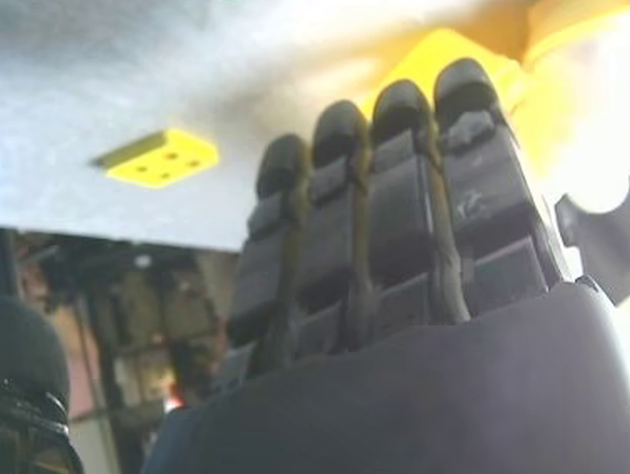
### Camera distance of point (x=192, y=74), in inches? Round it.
Depth: 8 in.

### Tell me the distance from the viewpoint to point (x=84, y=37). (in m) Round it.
0.17 m from the camera.

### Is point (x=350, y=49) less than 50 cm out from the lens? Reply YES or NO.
YES

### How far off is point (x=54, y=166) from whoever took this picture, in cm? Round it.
About 25 cm from the camera.

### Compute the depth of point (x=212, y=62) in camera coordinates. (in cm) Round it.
21 cm, roughly.

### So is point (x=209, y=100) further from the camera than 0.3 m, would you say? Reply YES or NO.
NO

